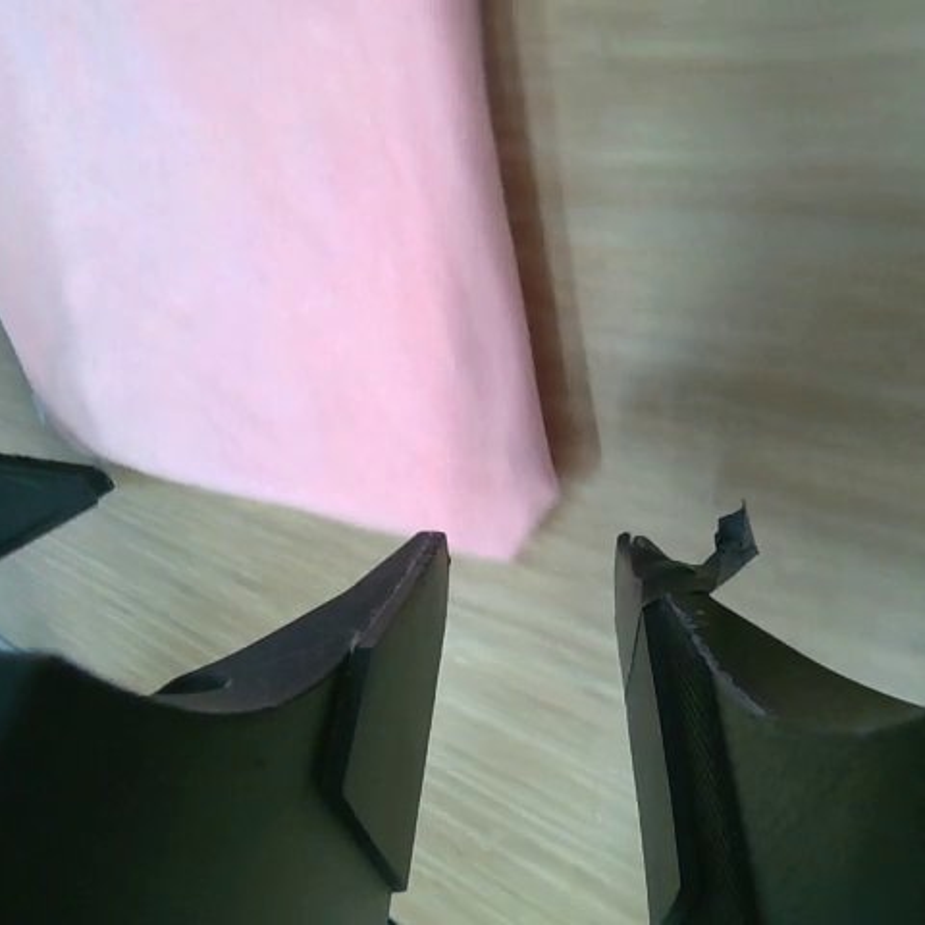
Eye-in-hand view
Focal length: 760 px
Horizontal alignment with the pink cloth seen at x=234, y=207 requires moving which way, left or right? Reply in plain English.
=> To center on the pink cloth seen at x=234, y=207, the arm must translate left.
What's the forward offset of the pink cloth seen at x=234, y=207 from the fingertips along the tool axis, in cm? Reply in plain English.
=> Projected onto the approach axis, the distance from the fingertips to the pink cloth seen at x=234, y=207 comes to 8.2 centimeters.
